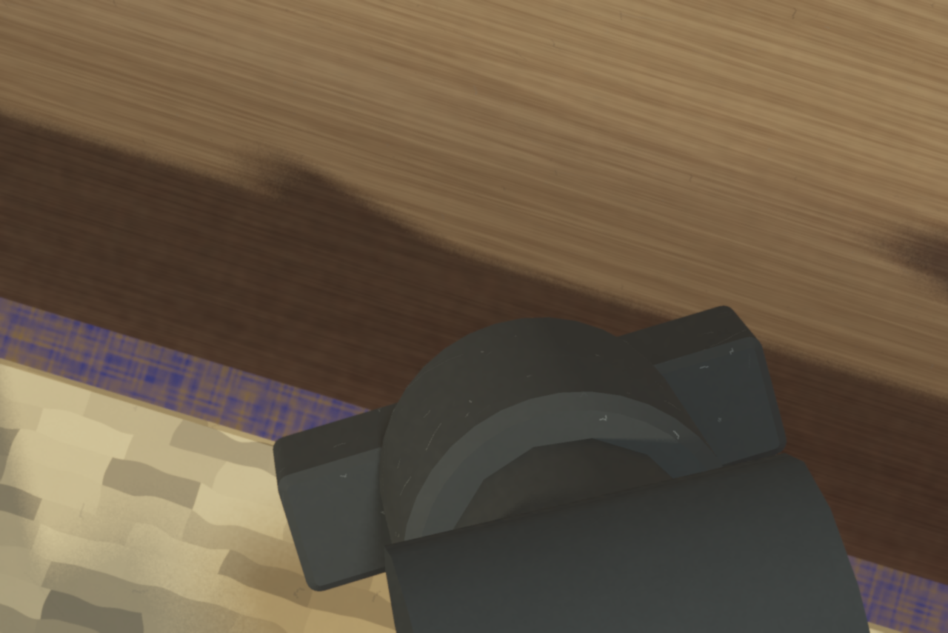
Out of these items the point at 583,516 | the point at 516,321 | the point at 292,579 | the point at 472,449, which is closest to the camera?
the point at 583,516

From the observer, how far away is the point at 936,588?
1.659 m

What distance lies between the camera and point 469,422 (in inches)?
23.00

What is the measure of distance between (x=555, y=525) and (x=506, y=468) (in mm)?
73

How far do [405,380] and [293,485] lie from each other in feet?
2.845

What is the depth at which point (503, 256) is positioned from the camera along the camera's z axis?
1145mm

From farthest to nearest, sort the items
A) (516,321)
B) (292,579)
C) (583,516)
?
1. (292,579)
2. (516,321)
3. (583,516)

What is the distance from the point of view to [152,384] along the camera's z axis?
1650 millimetres

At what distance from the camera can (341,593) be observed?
90.4cm

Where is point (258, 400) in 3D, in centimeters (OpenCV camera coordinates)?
(-12.3, 4.8, 165.2)

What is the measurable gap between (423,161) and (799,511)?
1.783 feet

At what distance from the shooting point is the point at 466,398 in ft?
1.967

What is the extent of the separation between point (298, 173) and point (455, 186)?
0.083 metres

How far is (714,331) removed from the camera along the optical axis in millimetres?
665

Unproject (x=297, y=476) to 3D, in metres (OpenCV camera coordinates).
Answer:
(-0.040, 0.036, 0.650)

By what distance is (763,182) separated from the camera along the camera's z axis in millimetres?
922

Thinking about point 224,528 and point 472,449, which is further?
point 224,528

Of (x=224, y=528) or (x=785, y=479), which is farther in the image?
(x=224, y=528)

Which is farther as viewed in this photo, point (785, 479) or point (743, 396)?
point (743, 396)

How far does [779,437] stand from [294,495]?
0.363 ft

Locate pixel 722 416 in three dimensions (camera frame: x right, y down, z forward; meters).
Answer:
(0.056, 0.023, 0.656)

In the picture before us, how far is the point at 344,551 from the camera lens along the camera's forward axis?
654 mm

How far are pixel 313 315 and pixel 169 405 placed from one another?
266 millimetres
